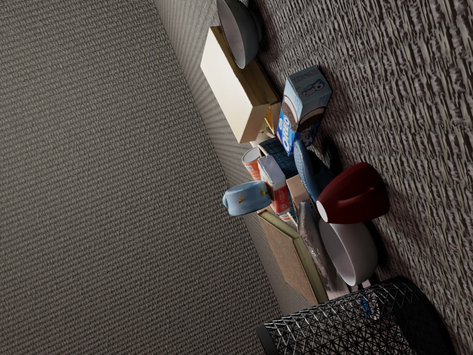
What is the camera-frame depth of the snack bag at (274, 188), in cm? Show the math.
Edges: (264, 156), (286, 213)
Physical size across the line of sight: about 12.6 cm
Apparent size = sqrt((286 - 264)^2 + (213 - 156)^2) = 61 px
Focal length: about 450 px
Depth = focal length * physical size / apparent size = 450 * 12.6 / 61 = 93.0 cm
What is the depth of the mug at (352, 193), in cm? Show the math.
Edges: (319, 214), (384, 182)
Physical size across the line of sight: about 10.5 cm
Apparent size = sqrt((384 - 319)^2 + (214 - 182)^2) = 72 px
Depth = focal length * physical size / apparent size = 450 * 10.5 / 72 = 65.6 cm
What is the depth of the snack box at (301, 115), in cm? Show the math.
Edges: (312, 65), (291, 154)
Physical size across the line of sight: about 15.8 cm
Apparent size = sqrt((312 - 291)^2 + (154 - 65)^2) = 91 px
Depth = focal length * physical size / apparent size = 450 * 15.8 / 91 = 78.1 cm
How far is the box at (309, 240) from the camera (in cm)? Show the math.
Edges: (293, 176), (330, 291)
Physical size across the line of sight: about 23.6 cm
Apparent size = sqrt((330 - 293)^2 + (291 - 176)^2) = 121 px
Depth = focal length * physical size / apparent size = 450 * 23.6 / 121 = 87.8 cm
